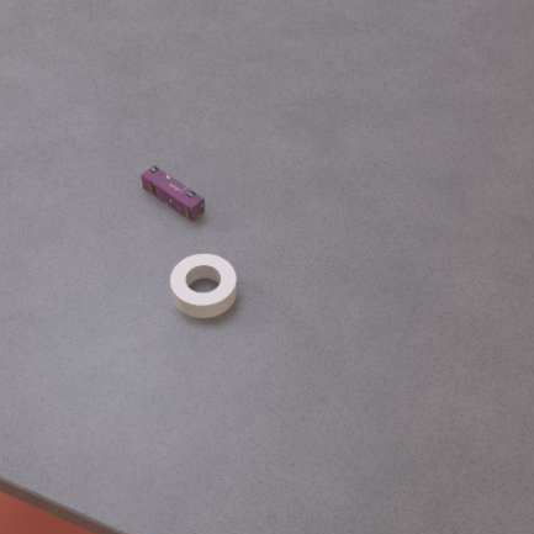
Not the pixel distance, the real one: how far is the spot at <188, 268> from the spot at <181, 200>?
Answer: 0.083 m
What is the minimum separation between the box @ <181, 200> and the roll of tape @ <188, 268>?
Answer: 0.056 m
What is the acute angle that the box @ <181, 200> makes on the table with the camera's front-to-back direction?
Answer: 50 deg
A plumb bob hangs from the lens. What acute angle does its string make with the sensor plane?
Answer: 51 deg
